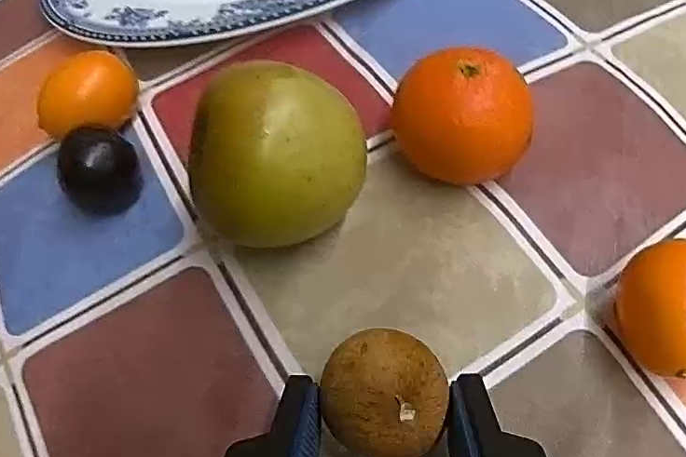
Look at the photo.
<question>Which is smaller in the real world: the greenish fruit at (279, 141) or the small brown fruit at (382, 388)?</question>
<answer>The small brown fruit.</answer>
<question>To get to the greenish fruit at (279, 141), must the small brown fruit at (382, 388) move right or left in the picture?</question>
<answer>Left.</answer>
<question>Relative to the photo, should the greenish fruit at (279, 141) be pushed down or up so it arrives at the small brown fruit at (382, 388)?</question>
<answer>Down.</answer>
